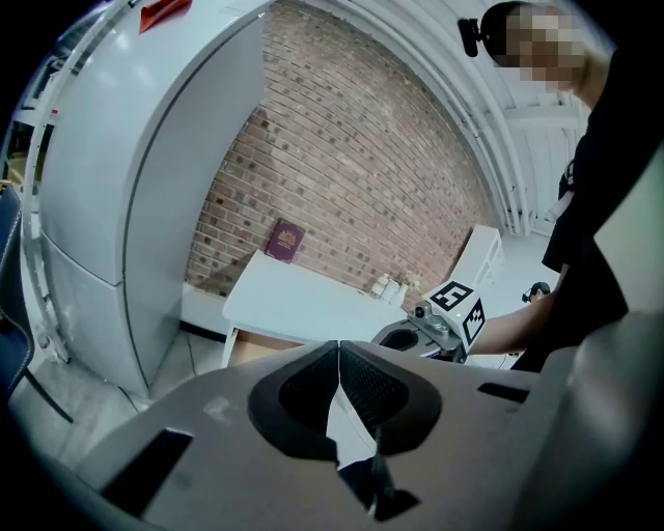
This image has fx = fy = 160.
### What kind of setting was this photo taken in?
It was taken in an indoor room with a brick-patterned wall and a white ceiling.

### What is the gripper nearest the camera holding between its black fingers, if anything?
It doesn't appear to be holding any object.

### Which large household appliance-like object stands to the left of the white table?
A tall, pale cabinet that looks like a refrigerator stands to the left of the table.

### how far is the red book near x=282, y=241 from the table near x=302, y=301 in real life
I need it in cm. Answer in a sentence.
The actual distance between the table near x=302, y=301 and the red book near x=282, y=241 is close to 39.2 cm.

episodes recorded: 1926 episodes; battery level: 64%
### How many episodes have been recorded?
1926 episodes have been recorded.

